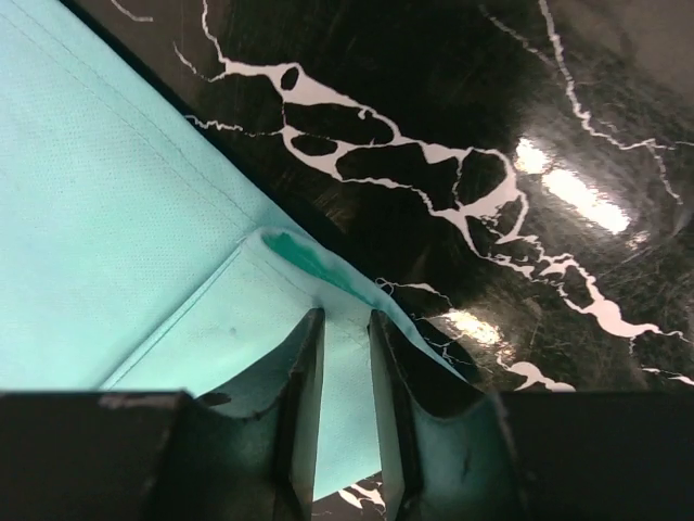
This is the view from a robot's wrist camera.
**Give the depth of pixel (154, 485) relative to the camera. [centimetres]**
3.6 centimetres.

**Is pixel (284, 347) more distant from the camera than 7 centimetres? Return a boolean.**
True

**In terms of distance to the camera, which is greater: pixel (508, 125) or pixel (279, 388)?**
Pixel (508, 125).

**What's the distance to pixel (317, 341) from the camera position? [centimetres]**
13.2 centimetres.

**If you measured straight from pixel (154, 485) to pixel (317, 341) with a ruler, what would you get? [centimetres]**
9.6 centimetres.

